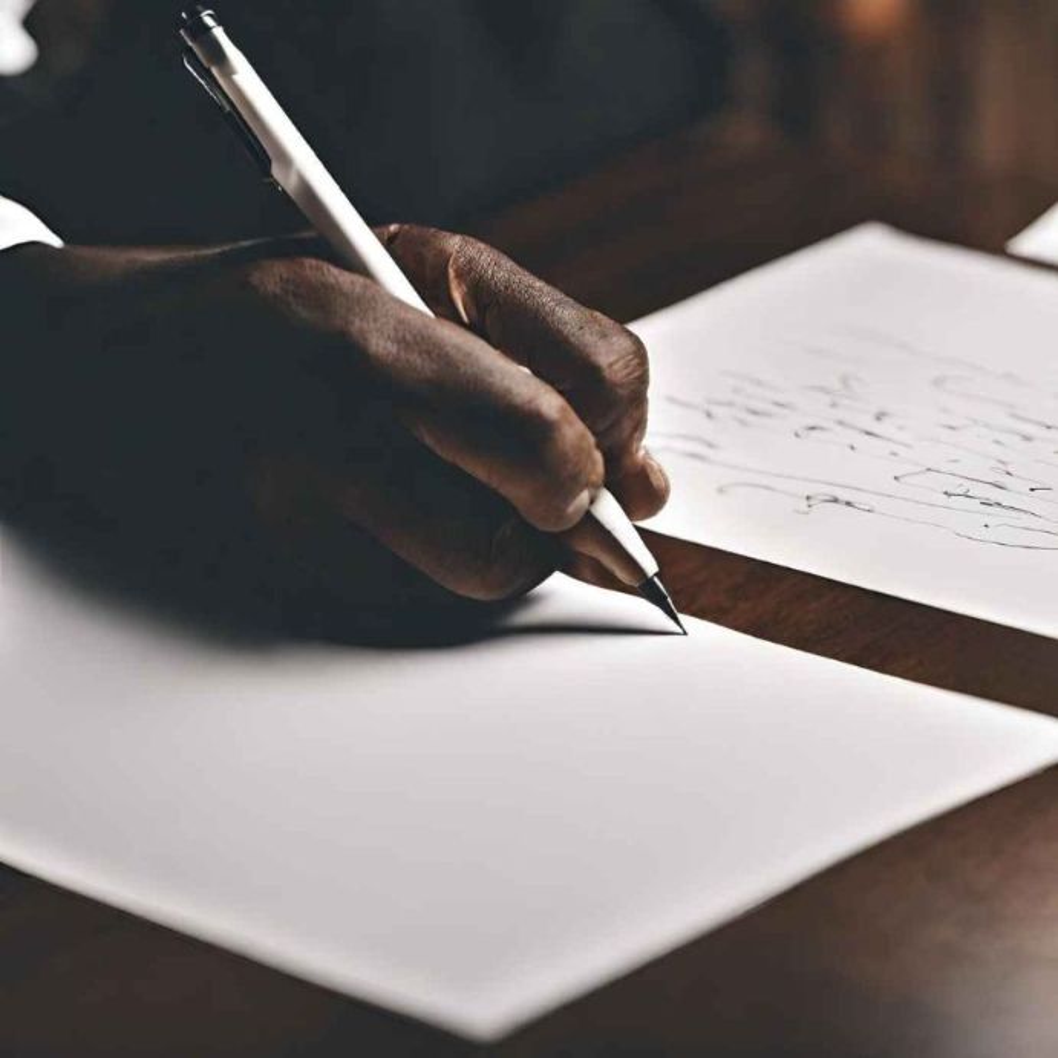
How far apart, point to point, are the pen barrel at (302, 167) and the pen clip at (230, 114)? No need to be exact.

~2 centimetres

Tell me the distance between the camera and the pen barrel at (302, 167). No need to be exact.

Somewhere near 50 centimetres.

